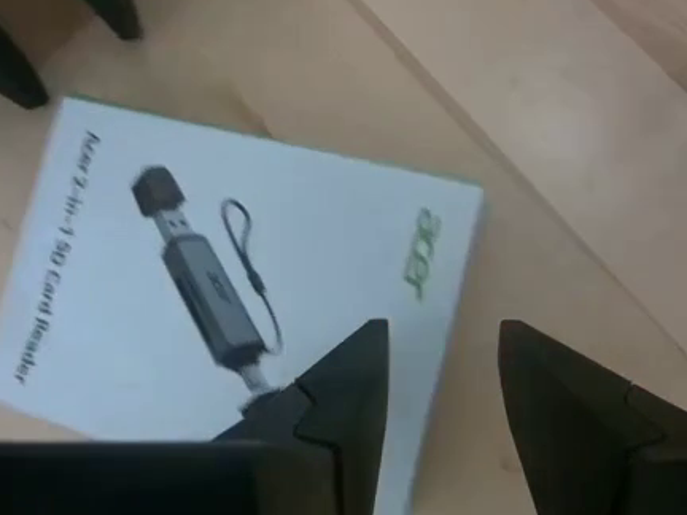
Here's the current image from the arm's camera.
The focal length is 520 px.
The spot at (177, 35) closer than the spot at (282, 272)? Answer yes or no. No
i need the depth for the spot at (557, 126) About 12.7 centimetres from the camera.
Depth estimate for the spot at (489, 150), please. Close to 13.1 centimetres.
Work out whether the spot at (135, 102) or the spot at (77, 393) is the more distant one. That's the spot at (135, 102).
Please report the distance between the lens and the spot at (504, 496). I'd say 12.4 centimetres.
Can you measure the spot at (177, 35) to the spot at (135, 102)? roughly 2.3 centimetres
